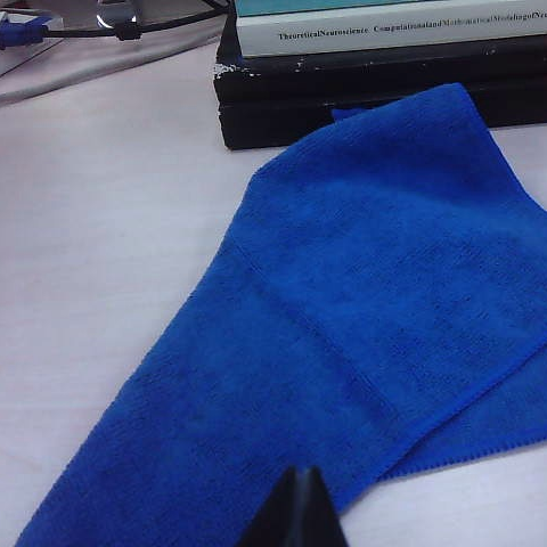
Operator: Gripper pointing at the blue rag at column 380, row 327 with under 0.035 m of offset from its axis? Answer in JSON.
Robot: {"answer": false}
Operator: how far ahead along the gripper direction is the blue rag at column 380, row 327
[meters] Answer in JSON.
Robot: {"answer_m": 0.126}
